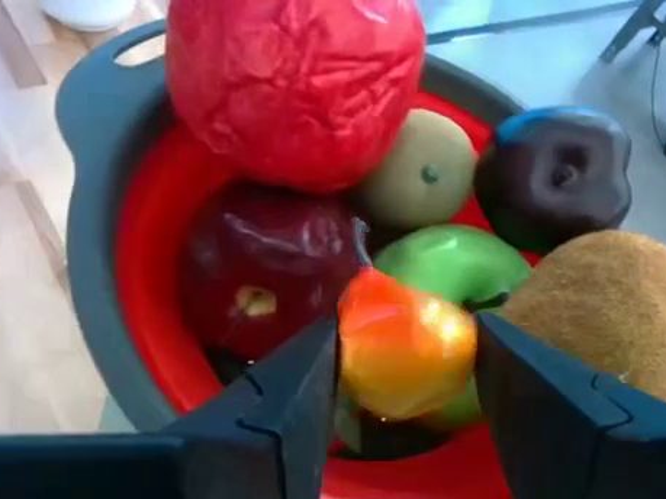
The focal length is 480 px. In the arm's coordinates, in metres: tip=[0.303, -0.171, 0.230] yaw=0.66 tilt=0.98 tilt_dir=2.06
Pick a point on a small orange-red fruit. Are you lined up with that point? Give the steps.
Small orange-red fruit: pixel (404, 345)
Spot straight below the gripper: (416, 338)
Error right in the picture: about -0.007 m
Error up in the picture: about -0.007 m
Picture right, in the arm's axes = (cos(yaw), sin(yaw)) = (cos(0.66), sin(0.66)) = (0.790, 0.613)
Picture up, in the arm's axes = (-sin(yaw), cos(yaw)) = (-0.613, 0.790)
Move = error right * picture right + error up * picture up = -0.007 * (0.790, 0.613) + (-0.007) * (-0.613, 0.790) = (-0.001, -0.010) m
Goal = tip + move = (0.303, -0.171) + (-0.001, -0.010) = (0.302, -0.181) m
Length of the move = sqrt((-0.001)^2 + (-0.010)^2) = 0.010 m
Lined up (within 0.02 m)? 0.010 < 0.02, so yes
